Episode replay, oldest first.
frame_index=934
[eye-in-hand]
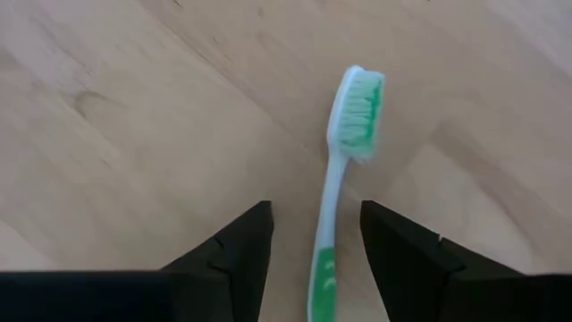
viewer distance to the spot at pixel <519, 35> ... 5 in
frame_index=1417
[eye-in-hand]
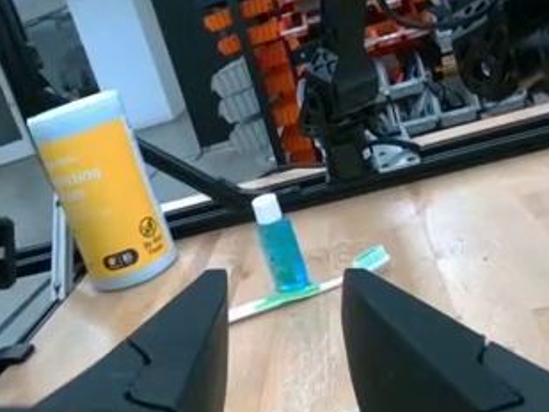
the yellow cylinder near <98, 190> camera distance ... 24 in
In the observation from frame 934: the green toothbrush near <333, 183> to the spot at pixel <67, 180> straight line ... 4 in
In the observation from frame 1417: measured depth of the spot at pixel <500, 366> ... 3 in
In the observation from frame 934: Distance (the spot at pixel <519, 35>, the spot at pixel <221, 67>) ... 5 in
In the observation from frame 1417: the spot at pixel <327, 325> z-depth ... 18 in
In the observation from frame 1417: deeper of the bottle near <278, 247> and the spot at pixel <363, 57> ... The spot at pixel <363, 57>
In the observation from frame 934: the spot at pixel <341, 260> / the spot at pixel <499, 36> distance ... 4 in
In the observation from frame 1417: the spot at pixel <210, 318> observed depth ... 3 in
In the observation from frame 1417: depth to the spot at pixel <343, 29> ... 24 in
